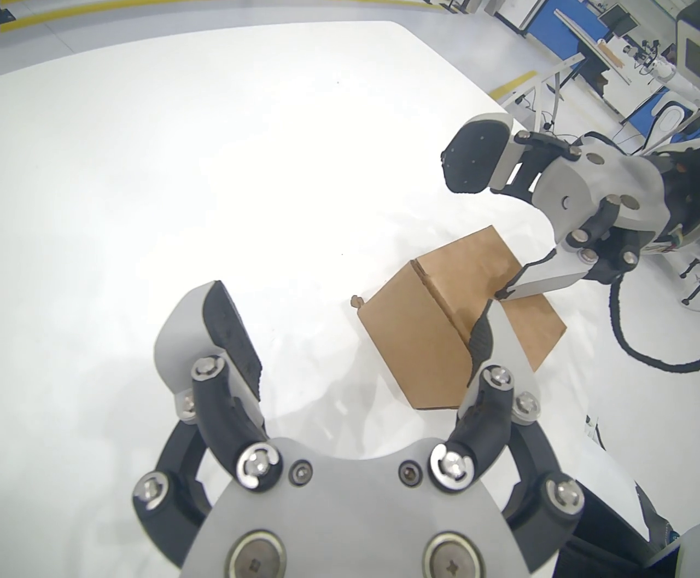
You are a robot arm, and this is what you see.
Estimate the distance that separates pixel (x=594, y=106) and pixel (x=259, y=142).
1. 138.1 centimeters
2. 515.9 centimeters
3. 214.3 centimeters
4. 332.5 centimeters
2. 515.9 centimeters
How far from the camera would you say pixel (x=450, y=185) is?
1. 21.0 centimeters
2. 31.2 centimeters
1. 21.0 centimeters
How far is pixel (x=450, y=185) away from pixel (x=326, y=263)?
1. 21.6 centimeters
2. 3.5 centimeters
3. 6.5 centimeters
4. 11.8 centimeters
4. 11.8 centimeters
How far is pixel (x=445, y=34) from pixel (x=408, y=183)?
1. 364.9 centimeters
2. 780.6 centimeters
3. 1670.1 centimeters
1. 364.9 centimeters
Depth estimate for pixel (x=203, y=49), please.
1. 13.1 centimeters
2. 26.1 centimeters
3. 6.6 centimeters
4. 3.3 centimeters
2. 26.1 centimeters
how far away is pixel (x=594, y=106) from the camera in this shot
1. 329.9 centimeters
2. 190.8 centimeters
1. 329.9 centimeters
